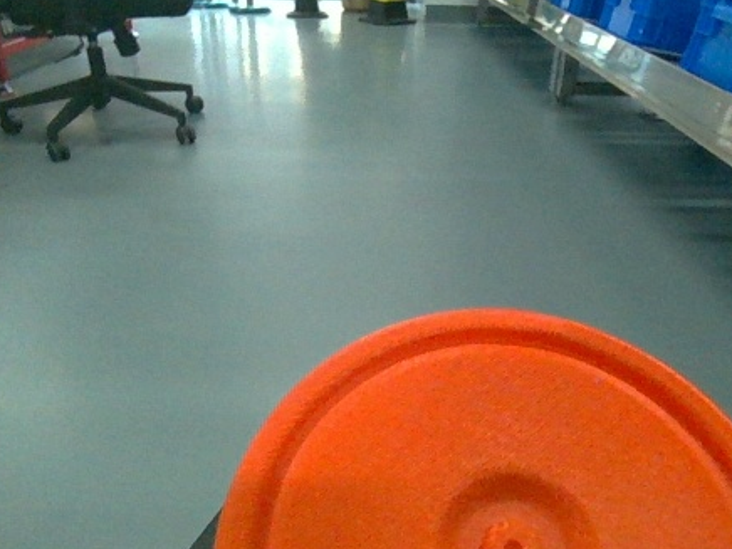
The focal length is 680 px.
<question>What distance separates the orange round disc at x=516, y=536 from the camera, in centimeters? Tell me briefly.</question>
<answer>Along the camera's viewing axis, the orange round disc at x=516, y=536 is 6.4 centimeters out.</answer>
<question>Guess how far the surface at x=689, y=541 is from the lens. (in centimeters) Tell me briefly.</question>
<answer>The distance between the lens and the surface at x=689, y=541 is 6.2 centimeters.</answer>
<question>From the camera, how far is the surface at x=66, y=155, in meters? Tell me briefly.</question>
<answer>In this image, the depth of the surface at x=66, y=155 is roughly 2.020 meters.</answer>
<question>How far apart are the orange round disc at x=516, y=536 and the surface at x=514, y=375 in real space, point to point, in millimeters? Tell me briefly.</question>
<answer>Between the orange round disc at x=516, y=536 and the surface at x=514, y=375, the distance is 16 millimeters.</answer>
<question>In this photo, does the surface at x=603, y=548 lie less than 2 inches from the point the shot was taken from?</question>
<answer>No.</answer>
